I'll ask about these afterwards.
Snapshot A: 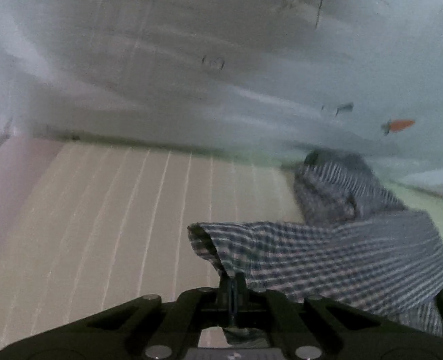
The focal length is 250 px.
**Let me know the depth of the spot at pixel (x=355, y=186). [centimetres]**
39.5

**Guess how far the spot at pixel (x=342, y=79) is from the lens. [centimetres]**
32.5

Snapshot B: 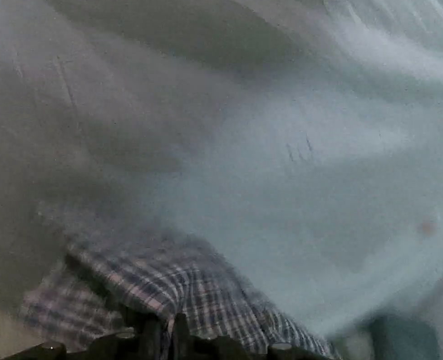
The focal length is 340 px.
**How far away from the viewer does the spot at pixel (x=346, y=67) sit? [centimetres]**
34.7

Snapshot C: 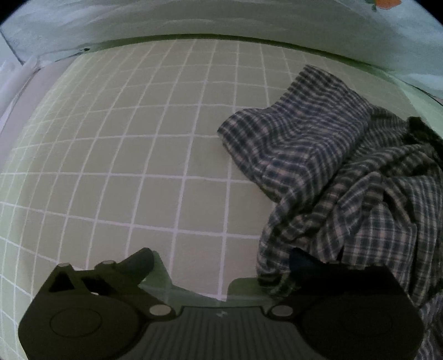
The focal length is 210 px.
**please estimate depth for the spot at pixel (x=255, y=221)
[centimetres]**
15.6

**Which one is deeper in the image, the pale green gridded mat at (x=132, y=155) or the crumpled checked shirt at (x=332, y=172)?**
pale green gridded mat

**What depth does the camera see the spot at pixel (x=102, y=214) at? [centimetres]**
15.5

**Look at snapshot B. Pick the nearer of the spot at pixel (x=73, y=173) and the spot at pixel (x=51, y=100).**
spot at pixel (x=51, y=100)

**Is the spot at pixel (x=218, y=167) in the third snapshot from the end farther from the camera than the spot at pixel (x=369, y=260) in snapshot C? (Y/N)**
Y

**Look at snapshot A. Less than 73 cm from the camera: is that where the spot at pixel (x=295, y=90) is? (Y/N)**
Y

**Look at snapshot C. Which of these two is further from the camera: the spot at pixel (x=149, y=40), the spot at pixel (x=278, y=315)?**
spot at pixel (x=149, y=40)

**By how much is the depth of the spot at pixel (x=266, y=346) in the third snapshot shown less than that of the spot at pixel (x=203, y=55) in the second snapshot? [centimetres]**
26.3

